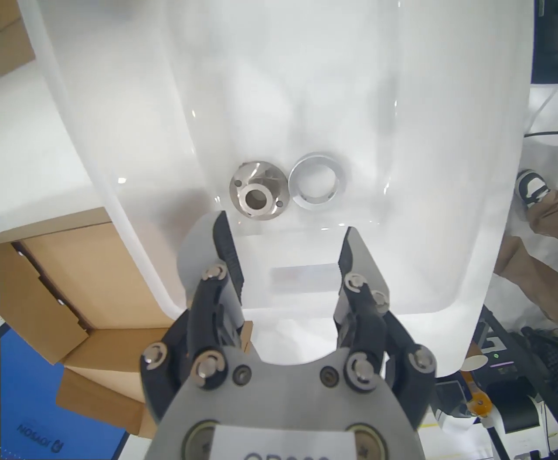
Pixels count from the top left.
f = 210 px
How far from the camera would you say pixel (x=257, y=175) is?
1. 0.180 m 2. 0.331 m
1
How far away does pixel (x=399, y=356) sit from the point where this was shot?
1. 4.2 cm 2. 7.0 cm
2
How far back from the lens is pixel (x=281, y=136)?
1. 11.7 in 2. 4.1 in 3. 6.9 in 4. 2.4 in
3
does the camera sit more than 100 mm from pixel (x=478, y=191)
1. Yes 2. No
1
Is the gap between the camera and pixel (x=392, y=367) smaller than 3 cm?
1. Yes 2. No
2
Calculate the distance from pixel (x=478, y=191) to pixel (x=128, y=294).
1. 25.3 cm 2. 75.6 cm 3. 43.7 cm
3
